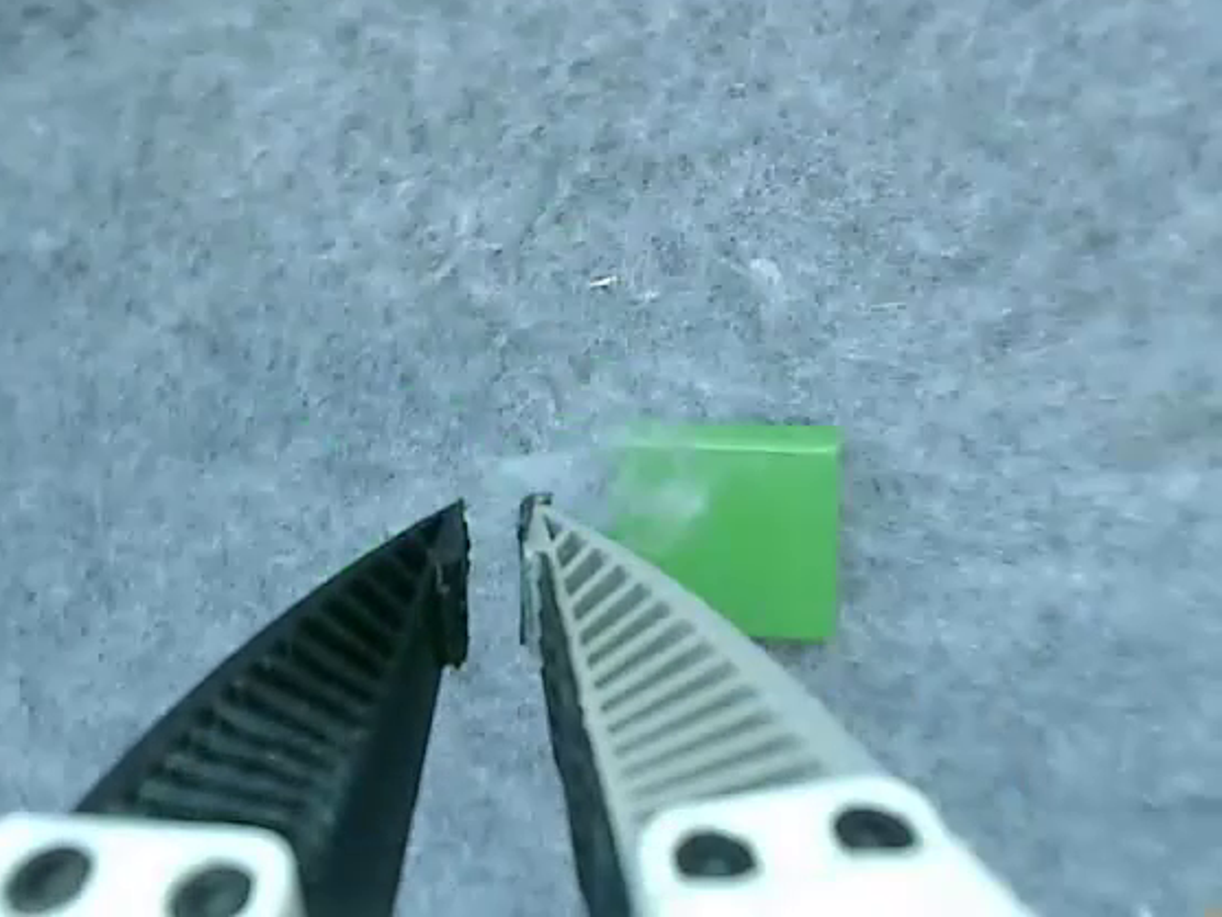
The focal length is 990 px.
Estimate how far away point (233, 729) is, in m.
0.090
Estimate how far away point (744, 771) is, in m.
0.083
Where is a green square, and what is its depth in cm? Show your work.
Location: (727, 505)
Edges: (608, 528), (836, 533)
Span in the image = √((836 - 608)² + (533 - 528)²) = 228 px
True span ≈ 3.6 cm
Depth = focal length × true span / span in the image = 990 × 3.6 / 228 = 15.6 cm
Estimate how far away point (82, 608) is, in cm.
20.3
